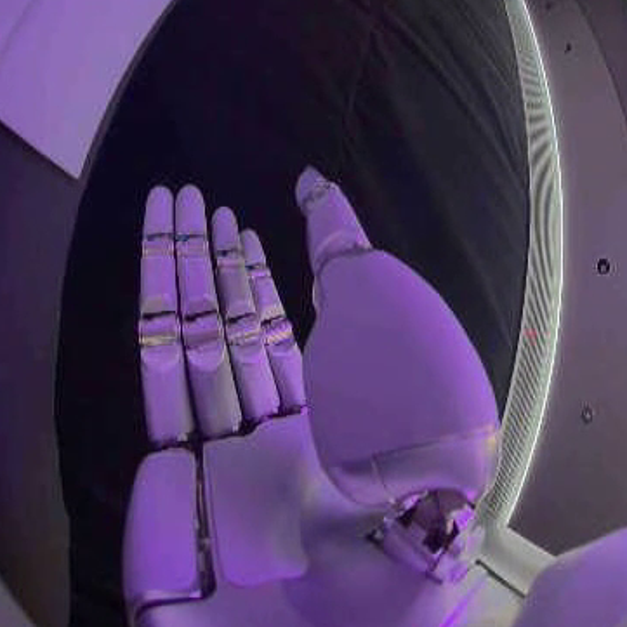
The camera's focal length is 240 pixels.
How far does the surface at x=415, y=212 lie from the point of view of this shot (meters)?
It's 0.680 m away.

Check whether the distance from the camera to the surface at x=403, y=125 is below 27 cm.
No

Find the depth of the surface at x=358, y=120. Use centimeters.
Close to 56.6 cm.

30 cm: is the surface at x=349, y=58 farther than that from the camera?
Yes

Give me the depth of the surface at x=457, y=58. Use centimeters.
Close to 65.2 cm.

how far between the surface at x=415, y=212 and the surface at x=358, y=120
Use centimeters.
Somewhere around 30.0 cm.

